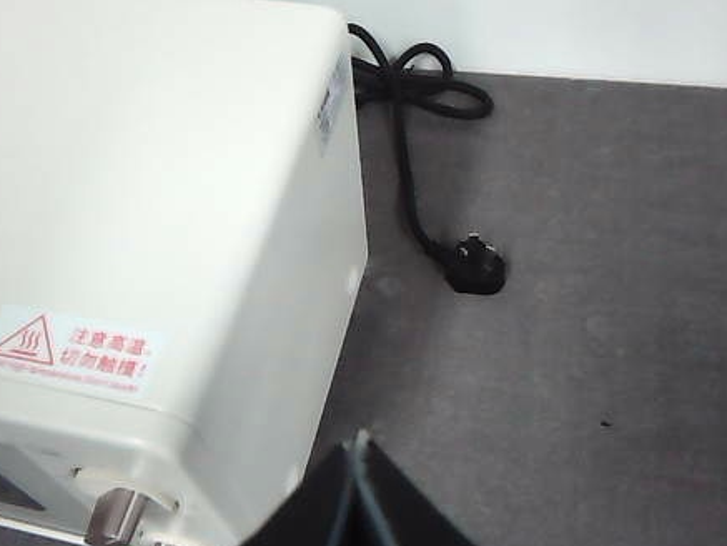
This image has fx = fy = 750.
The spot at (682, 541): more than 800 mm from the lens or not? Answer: No.
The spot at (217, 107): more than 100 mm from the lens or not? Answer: Yes.
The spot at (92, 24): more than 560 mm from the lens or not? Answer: No.
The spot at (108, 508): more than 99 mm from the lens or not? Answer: Yes.
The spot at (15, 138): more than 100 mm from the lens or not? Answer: Yes.
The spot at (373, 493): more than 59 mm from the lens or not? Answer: Yes.
